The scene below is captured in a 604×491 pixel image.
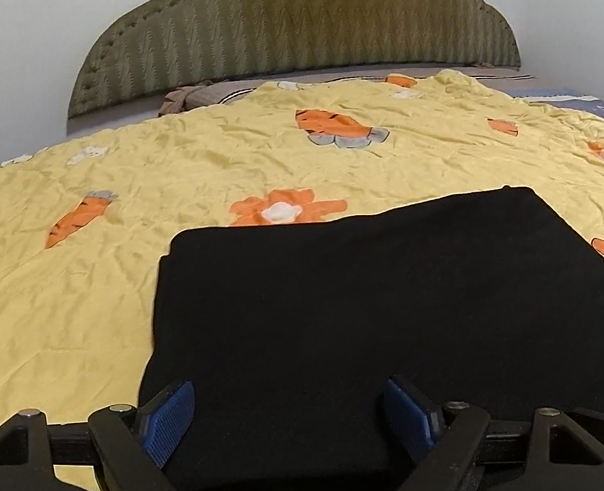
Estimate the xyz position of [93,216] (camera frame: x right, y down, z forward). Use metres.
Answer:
(-0.199, -0.032, 0.367)

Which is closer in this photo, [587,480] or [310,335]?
[587,480]

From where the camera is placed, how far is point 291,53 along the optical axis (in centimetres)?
139.7

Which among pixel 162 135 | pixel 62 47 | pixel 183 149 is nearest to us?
pixel 183 149

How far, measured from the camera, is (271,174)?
41.9 cm

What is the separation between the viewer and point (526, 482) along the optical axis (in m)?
0.058

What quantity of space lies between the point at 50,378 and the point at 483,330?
8.82 inches

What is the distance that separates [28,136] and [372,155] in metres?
1.194

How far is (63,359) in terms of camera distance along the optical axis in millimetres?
204

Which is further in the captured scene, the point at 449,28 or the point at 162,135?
the point at 449,28

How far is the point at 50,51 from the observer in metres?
1.039

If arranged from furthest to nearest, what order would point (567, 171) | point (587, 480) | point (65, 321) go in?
point (567, 171) → point (65, 321) → point (587, 480)

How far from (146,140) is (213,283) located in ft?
1.483

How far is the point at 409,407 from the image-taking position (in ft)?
0.365

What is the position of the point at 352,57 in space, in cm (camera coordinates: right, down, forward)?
(19.9, -74.0, 151.4)

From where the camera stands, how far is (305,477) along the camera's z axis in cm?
11.4

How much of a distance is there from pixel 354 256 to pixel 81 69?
1.264 m

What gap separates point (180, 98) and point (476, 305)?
1.261 meters

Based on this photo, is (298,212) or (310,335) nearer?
(310,335)

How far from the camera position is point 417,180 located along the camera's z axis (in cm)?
39.5

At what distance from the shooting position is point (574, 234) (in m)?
0.264

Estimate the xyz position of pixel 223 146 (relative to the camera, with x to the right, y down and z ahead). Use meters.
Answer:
(-0.098, -0.127, 0.516)

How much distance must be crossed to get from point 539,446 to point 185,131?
23.97 inches
